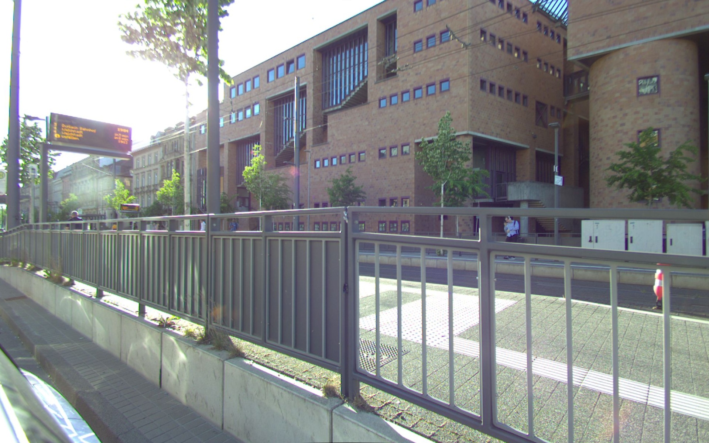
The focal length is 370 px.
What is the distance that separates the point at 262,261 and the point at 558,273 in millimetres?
10956

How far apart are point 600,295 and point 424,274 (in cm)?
456

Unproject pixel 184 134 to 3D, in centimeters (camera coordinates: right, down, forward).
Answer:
(-254, -129, 568)

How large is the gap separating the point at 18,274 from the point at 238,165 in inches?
1734

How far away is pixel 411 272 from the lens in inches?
449

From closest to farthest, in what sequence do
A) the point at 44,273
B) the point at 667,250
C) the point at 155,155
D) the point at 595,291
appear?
the point at 44,273
the point at 595,291
the point at 667,250
the point at 155,155

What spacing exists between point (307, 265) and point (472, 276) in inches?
238

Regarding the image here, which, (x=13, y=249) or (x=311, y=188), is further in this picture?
(x=311, y=188)

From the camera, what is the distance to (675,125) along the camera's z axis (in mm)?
22574

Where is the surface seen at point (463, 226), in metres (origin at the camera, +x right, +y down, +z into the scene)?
(8.67, 0.46, 27.79)

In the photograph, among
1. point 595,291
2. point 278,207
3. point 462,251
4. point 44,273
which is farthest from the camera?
point 462,251

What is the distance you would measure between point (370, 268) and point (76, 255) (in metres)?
9.24

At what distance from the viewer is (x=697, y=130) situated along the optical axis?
74.7ft

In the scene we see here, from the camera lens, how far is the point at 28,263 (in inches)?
303

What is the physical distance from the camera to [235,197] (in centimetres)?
4465

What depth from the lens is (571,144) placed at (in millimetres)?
37480

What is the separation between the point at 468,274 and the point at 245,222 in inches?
1621

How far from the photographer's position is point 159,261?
3.41m

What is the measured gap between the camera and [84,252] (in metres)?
5.14

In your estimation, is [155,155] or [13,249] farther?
[155,155]

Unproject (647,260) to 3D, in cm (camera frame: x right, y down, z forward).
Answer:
(884, 114, 1090)

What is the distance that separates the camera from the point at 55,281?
19.7 ft

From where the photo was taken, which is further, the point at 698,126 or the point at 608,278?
the point at 698,126
